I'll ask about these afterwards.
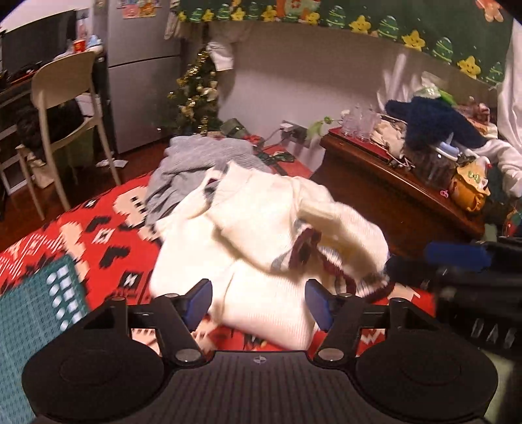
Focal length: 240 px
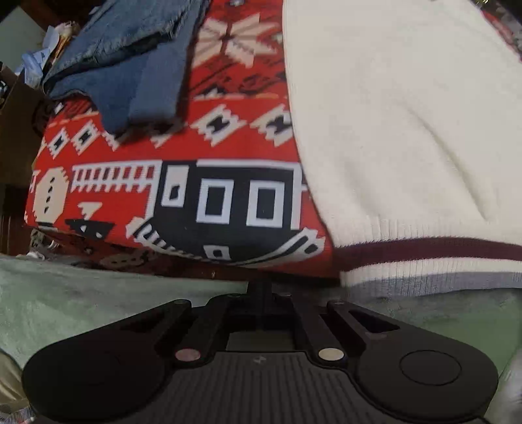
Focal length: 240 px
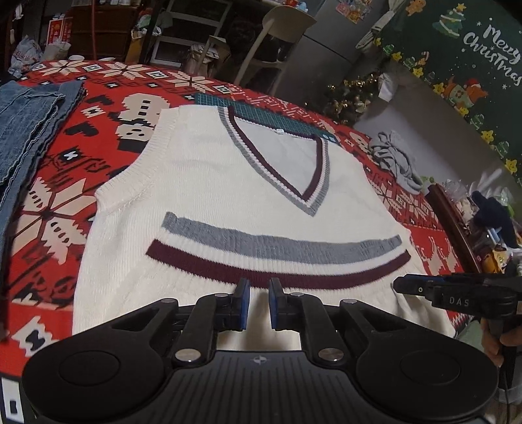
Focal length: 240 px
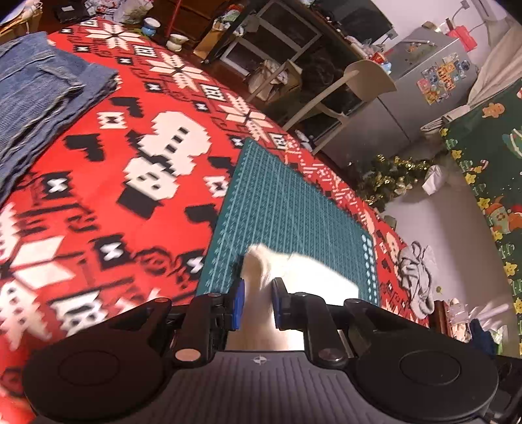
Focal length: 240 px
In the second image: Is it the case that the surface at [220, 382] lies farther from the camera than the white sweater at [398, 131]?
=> no
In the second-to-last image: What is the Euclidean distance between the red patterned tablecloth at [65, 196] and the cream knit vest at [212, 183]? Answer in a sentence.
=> The direct distance between the red patterned tablecloth at [65, 196] and the cream knit vest at [212, 183] works out to 14.0 centimeters.
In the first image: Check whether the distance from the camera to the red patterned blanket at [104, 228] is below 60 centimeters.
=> yes
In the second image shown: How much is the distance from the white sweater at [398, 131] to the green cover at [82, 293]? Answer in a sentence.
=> The estimated distance from the green cover at [82, 293] to the white sweater at [398, 131] is 34.8 centimeters.
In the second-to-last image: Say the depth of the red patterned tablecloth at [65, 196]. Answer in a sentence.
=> From the lens, the red patterned tablecloth at [65, 196] is about 15.7 centimeters away.
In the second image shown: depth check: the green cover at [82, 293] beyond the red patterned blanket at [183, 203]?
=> yes
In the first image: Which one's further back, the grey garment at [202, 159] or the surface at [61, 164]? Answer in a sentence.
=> Between the grey garment at [202, 159] and the surface at [61, 164], the object deeper in the scene is the surface at [61, 164].
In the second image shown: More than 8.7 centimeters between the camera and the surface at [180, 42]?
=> yes
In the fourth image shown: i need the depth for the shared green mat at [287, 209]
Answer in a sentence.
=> The shared green mat at [287, 209] has a depth from the camera of 29.3 centimeters.
